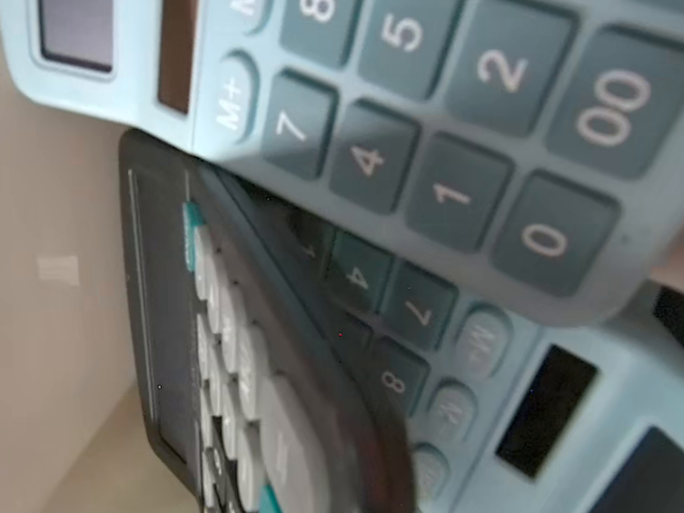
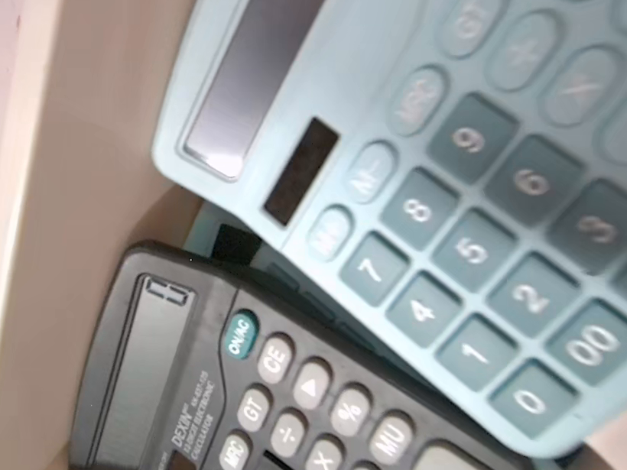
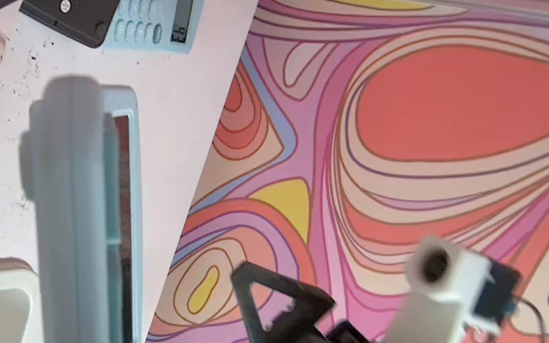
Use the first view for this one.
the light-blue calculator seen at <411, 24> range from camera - 11 cm
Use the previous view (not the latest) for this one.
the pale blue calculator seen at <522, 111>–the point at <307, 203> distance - 6 cm
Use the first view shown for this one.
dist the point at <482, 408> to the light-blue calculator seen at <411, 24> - 8 cm
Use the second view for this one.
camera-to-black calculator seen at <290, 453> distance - 18 cm
